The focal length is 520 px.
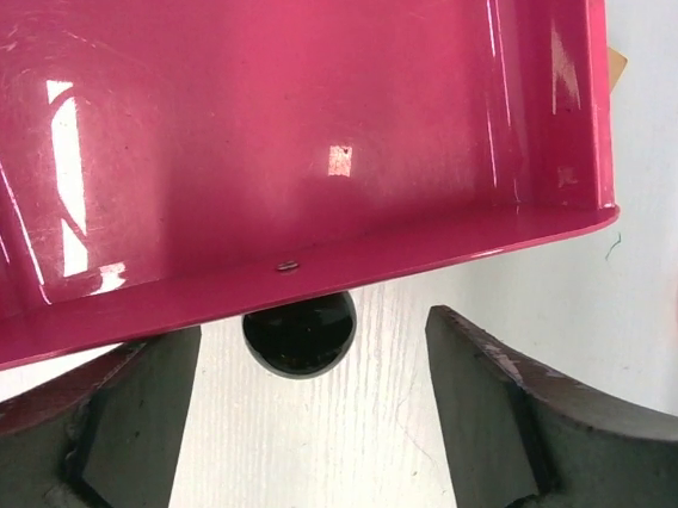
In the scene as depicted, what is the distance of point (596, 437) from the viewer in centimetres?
6.4

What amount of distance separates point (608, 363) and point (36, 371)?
0.312m

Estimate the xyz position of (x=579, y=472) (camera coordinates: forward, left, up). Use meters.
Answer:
(0.067, -0.031, -0.028)

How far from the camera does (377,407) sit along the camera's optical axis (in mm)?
281

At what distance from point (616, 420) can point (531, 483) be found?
18 mm

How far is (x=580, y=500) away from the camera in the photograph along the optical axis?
67 mm

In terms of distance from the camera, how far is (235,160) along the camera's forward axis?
0.611 feet

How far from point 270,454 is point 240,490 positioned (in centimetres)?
2.5

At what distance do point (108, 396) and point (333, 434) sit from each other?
21.1cm

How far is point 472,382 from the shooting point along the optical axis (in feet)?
0.361

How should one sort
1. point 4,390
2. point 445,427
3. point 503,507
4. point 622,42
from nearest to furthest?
point 503,507 < point 445,427 < point 4,390 < point 622,42

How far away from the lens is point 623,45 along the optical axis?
0.290m

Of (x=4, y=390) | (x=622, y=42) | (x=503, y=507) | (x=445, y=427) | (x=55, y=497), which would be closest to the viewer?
(x=55, y=497)

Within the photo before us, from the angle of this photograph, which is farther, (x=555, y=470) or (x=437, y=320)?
(x=437, y=320)

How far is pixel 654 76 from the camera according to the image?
29.5 cm

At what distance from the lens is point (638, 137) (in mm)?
296

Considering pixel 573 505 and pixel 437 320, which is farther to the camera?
pixel 437 320

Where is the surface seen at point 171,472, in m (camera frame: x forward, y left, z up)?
(0.121, 0.040, -0.052)

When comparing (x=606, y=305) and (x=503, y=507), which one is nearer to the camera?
(x=503, y=507)

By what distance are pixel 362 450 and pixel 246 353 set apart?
8.3 cm

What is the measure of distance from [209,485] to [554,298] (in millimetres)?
214

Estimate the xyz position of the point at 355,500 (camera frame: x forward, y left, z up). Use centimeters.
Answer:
(28.2, -0.8, -13.5)

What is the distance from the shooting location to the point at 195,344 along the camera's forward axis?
0.145 meters
